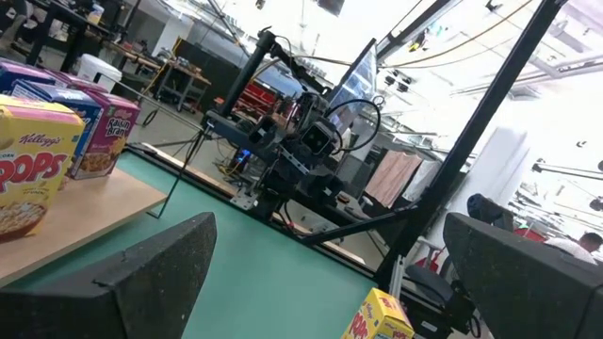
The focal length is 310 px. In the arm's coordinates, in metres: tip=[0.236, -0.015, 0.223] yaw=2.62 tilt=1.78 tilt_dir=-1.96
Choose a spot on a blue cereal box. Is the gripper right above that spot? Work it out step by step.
Blue cereal box: at (73, 99)
Where the gripper would land: below the picture
Gap right in the picture ≈ -0.272 m
Gap up in the picture ≈ 0.232 m
Picture right, in the arm's axes = (cos(yaw), sin(yaw)) = (cos(2.62), sin(2.62)) = (-0.867, 0.498)
Picture up, in the arm's axes = (-sin(yaw), cos(yaw)) = (-0.498, -0.867)
Move = gap right × picture right + gap up × picture up = -0.272 × (-0.867, 0.498) + 0.232 × (-0.498, -0.867) = (0.120, -0.337) m
Goal = tip + move = (0.236, -0.015) + (0.120, -0.337) = (0.356, -0.352) m
Length of the move = √(0.120² + (-0.337)²) = 0.358 m
Lined up (within 0.02 m)? 0.358 ≥ 0.02, so no
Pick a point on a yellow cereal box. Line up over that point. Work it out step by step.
Yellow cereal box: at (40, 126)
Where the gripper would land: below the picture
Gap right in the picture ≈ -0.215 m
Gap up in the picture ≈ 0.137 m
Picture right, in the arm's axes = (cos(yaw), sin(yaw)) = (cos(2.62), sin(2.62)) = (-0.867, 0.498)
Picture up, in the arm's axes = (-sin(yaw), cos(yaw)) = (-0.498, -0.867)
Move = gap right × picture right + gap up × picture up = -0.215 × (-0.867, 0.498) + 0.137 × (-0.498, -0.867) = (0.118, -0.226) m
Goal = tip + move = (0.236, -0.015) + (0.118, -0.226) = (0.354, -0.241) m
Length of the move = √(0.118² + (-0.226)²) = 0.255 m
Lined up before moving (within 0.02 m)? 0.255 ≥ 0.02, so no
